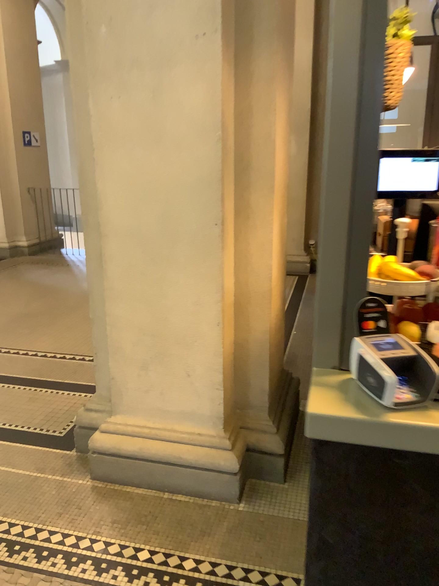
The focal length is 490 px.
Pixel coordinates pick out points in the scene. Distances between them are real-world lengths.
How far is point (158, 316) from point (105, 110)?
0.86 meters

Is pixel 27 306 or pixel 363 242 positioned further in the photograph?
pixel 27 306

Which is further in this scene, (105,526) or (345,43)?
(105,526)

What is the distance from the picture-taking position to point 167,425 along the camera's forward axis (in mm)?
2221

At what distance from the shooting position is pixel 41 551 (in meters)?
1.88

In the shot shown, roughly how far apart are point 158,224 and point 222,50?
0.69 meters

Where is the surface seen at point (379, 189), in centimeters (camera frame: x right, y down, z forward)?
(44, -28, 136)

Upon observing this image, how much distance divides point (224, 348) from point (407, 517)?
109 centimetres

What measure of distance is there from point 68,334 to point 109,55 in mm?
2768

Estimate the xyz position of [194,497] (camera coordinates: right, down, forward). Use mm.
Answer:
(-116, 915, 2180)

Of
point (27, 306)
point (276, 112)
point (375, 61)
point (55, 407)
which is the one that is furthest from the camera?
point (27, 306)

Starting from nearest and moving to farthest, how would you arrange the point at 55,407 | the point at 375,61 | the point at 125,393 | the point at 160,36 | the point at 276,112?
the point at 375,61, the point at 160,36, the point at 276,112, the point at 125,393, the point at 55,407

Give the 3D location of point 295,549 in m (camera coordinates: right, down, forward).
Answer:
(0.28, 0.98, 1.87)

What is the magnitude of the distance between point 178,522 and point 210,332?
797mm

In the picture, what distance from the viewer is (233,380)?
2258mm

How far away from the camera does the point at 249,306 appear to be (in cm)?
218

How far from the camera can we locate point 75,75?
6.95 feet

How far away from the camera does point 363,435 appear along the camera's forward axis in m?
0.92

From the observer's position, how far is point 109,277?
2.10 metres

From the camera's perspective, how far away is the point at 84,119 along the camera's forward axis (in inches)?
82.1

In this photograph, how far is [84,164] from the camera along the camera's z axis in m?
2.20

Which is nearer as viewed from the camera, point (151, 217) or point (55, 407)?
point (151, 217)

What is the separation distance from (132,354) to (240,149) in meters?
1.00
